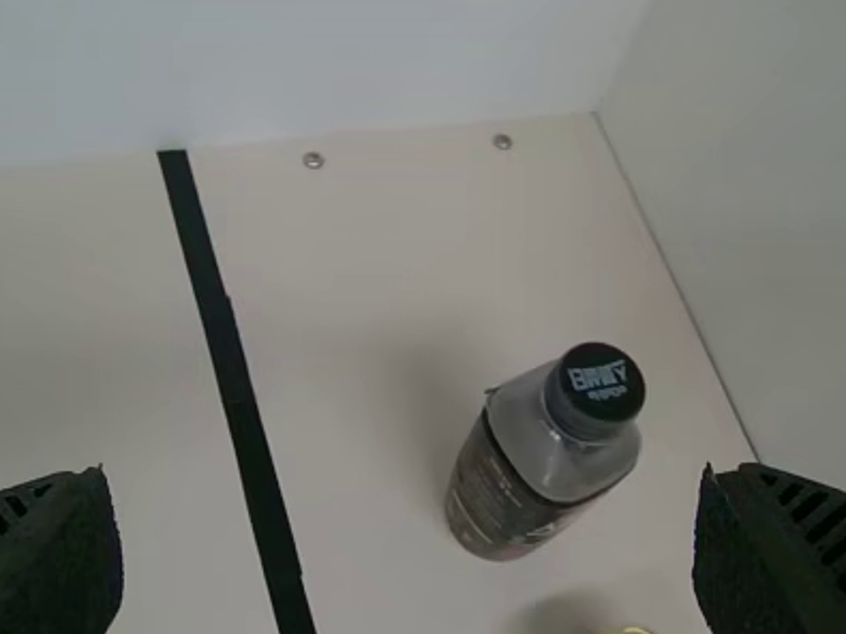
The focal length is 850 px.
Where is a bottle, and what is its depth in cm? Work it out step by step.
Location: (555, 438)
Endpoints: (495, 390), (588, 502)
Span in the image = √((588 - 495)² + (502 - 390)²) = 146 px
Physical span ≈ 6.5 cm
Depth = focal length · physical span / span in the image = 850 · 6.5 / 146 = 37.8 cm
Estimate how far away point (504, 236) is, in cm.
57.8
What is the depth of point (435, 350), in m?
0.53
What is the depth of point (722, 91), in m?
0.52
